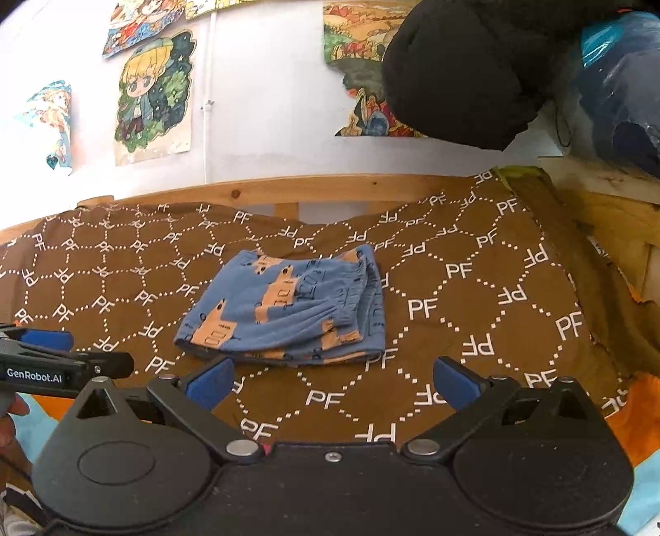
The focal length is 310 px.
Comparing the point at (435,330) and the point at (455,210), the smaller distance from the camera belongs to the point at (435,330).
Between the point at (469,365) and the point at (291,372), the lens is nearest to the point at (469,365).
From the point at (455,210) to the point at (469,365) it is 28.1 cm.
The picture puts the point at (278,139) at a depth of 61.4 cm.
The actual distance between the point at (151,340) and the point at (161,391) is close to 32.7 cm.
The distance of the point at (291,372) from the point at (278,139) is about 51.7 cm.
